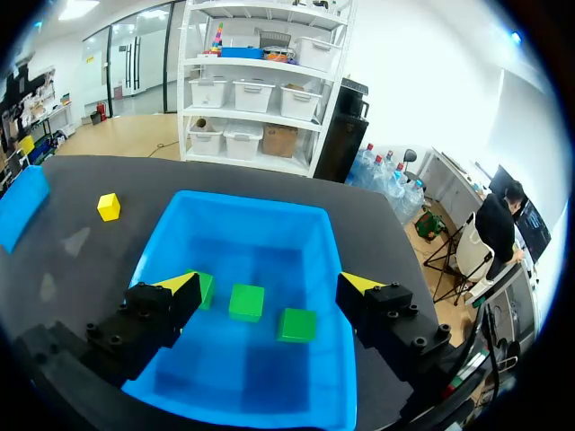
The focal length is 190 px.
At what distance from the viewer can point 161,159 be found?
0.36 m

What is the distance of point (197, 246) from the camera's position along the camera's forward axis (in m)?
0.22

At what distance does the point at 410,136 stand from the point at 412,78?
2.114 ft

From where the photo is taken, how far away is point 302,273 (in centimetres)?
22.0

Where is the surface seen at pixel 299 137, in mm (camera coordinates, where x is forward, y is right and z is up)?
(1645, 221, 654)

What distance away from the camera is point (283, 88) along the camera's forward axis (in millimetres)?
1107

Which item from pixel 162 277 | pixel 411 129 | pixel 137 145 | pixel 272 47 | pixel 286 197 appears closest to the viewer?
pixel 162 277

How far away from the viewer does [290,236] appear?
0.23m

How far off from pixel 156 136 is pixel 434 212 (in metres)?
3.58

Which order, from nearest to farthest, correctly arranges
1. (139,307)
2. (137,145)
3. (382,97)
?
1. (139,307)
2. (382,97)
3. (137,145)

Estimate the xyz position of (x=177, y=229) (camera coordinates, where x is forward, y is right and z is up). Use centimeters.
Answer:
(18.8, -10.7, -2.2)

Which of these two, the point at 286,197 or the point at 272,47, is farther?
the point at 272,47

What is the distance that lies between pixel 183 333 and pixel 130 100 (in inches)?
162.02

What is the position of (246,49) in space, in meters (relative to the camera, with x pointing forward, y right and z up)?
(0.941, -0.195, 1.086)

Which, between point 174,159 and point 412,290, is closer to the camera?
point 412,290

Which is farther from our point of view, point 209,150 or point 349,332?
point 209,150

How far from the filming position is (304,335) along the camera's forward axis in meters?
0.14

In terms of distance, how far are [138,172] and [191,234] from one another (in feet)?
0.74

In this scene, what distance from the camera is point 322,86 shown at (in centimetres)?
139.4

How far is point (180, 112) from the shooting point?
1189 millimetres

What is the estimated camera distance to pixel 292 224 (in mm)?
214

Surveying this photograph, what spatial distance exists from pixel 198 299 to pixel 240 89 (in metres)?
1.35

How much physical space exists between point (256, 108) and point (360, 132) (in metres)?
0.85
